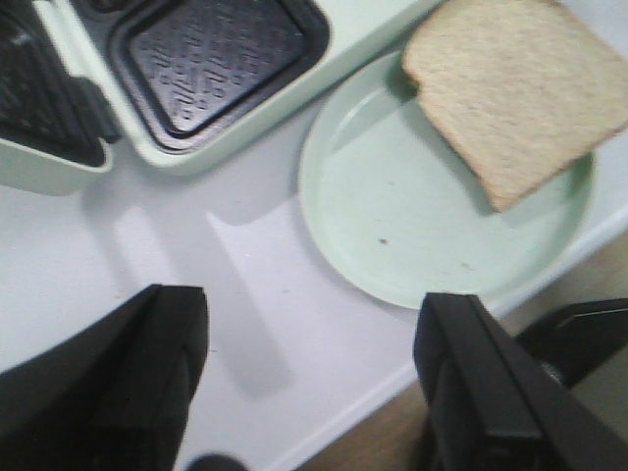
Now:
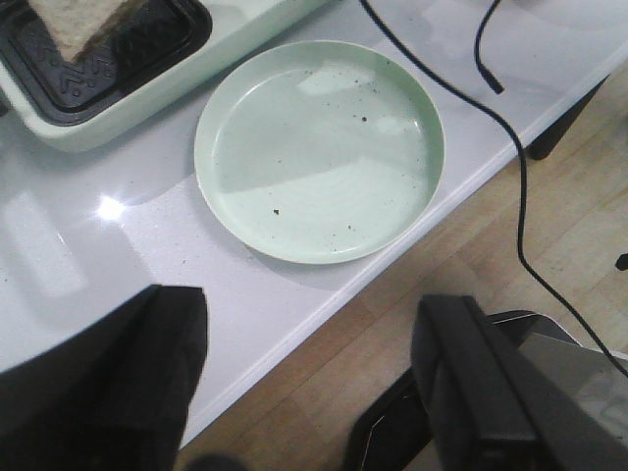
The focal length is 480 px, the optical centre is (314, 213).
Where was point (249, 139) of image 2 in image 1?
[358, 159]
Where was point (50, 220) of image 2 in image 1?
[159, 236]
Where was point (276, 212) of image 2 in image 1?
[382, 242]
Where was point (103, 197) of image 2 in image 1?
[209, 215]
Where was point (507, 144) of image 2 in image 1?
out of view
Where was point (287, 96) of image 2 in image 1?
[402, 110]
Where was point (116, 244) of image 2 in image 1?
[221, 266]
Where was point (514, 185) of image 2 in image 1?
out of view
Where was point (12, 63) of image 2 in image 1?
[123, 80]
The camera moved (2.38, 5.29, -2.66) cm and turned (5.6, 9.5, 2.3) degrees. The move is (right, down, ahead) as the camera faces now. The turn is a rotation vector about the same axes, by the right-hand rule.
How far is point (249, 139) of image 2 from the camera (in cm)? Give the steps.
Same point in image 1: (358, 159)
Lens distortion: small
With the camera's turn undone = (358, 159) rotated by (-5.6, -9.5, -2.3) degrees = (277, 206)
Disparity in y = 206 - 139 = 67 px
Pixels from centre = 206 - 213 = -7 px
Depth = (focal length * move down - pixels from centre * move ahead) / disparity = (480 * 5.29 - (-7) * (-2.66)) / 67 = (2539.2 - 18.62) / 67 = 2520.58 / 67 = 37.6 cm
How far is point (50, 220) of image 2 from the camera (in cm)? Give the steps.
Same point in image 1: (159, 236)
Lens distortion: small
With the camera's turn undone = (159, 236) rotated by (-5.6, -9.5, -2.3) degrees = (65, 295)
Disparity in y = 295 - 220 = 75 px
Pixels from centre = 295 - 213 = 82 px
Depth = (focal length * move down - pixels from centre * move ahead) / disparity = (480 * 5.29 - 82 * (-2.66)) / 75 = (2539.2 - (-218.12)) / 75 = 2757.32 / 75 = 36.8 cm
